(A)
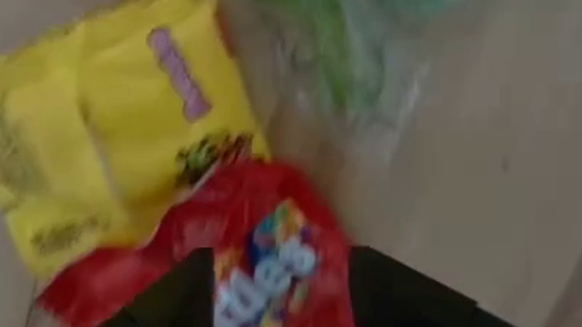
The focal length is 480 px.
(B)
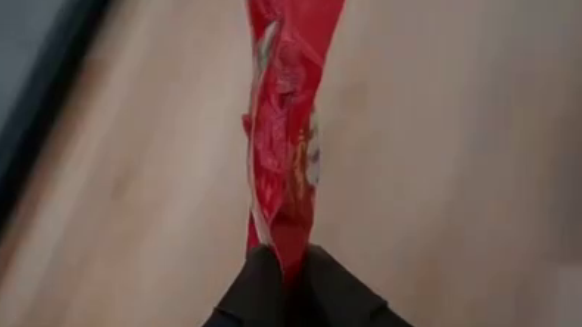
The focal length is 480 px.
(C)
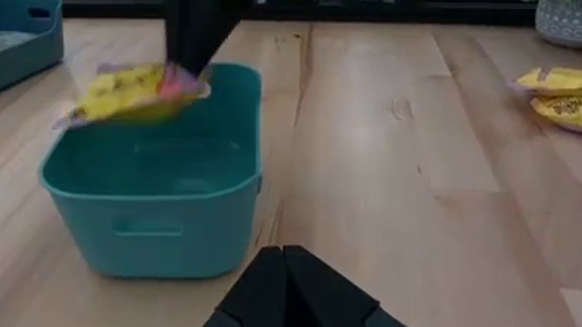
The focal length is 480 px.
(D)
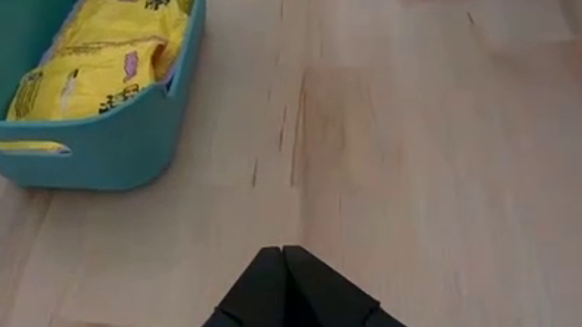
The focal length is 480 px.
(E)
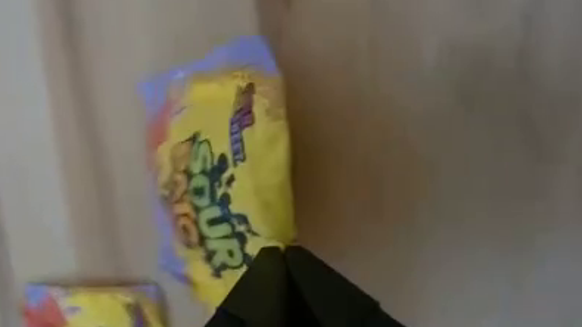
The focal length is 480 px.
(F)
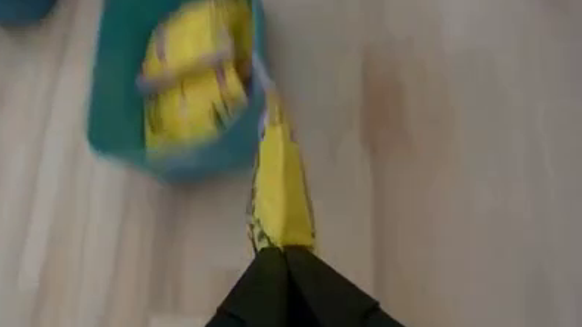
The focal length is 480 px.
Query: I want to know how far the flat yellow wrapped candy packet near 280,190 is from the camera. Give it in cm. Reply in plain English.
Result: The distance between the camera and the flat yellow wrapped candy packet near 280,190 comes out to 11.3cm.
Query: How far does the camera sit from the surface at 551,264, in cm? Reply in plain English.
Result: The estimated depth of the surface at 551,264 from the camera is 22.7cm.
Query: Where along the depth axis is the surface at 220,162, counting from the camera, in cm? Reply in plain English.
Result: The depth of the surface at 220,162 is 26.7cm.
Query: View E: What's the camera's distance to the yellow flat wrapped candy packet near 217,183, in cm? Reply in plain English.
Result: Seen from the camera, the yellow flat wrapped candy packet near 217,183 lies at a depth of 12.3cm.
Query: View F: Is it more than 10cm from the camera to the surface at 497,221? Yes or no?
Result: yes
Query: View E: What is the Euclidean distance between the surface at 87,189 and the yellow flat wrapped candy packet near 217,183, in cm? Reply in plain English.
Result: distance from the surface at 87,189 to the yellow flat wrapped candy packet near 217,183 is roughly 8.5cm
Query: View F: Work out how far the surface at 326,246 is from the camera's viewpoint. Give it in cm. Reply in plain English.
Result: The z-distance from the camera to the surface at 326,246 is 26.2cm.
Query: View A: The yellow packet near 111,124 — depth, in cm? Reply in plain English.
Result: The depth of the yellow packet near 111,124 is 11.9cm.
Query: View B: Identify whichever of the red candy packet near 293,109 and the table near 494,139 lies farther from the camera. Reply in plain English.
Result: As for the red candy packet near 293,109 and the table near 494,139, the farther away is the table.
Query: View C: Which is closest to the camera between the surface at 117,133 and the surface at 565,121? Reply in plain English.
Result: The surface at 117,133 and the surface at 565,121 differ in depth, and the closer of them is the surface at 117,133.
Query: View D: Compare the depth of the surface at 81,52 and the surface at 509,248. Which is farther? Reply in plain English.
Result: Between the surface at 81,52 and the surface at 509,248, the more distant from the lens is the surface at 81,52.
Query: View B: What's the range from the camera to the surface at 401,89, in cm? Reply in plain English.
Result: The z-distance from the camera to the surface at 401,89 is 20.6cm.
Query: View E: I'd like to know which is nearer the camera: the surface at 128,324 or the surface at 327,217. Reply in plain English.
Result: Checking the surface at 128,324 against the surface at 327,217, the one with less depth is the surface at 327,217.
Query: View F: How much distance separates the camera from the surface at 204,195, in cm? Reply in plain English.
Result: The distance between the lens and the surface at 204,195 is 29.9cm.
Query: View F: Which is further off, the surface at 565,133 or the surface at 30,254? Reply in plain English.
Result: Seen from the camera, of the surface at 565,133 and the surface at 30,254 the further one is the surface at 30,254.
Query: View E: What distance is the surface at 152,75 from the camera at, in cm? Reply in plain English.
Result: Seen from the camera, the surface at 152,75 lies at a depth of 16.2cm.
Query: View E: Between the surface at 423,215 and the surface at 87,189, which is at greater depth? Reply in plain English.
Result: As for the surface at 423,215 and the surface at 87,189, the farther away is the surface at 87,189.
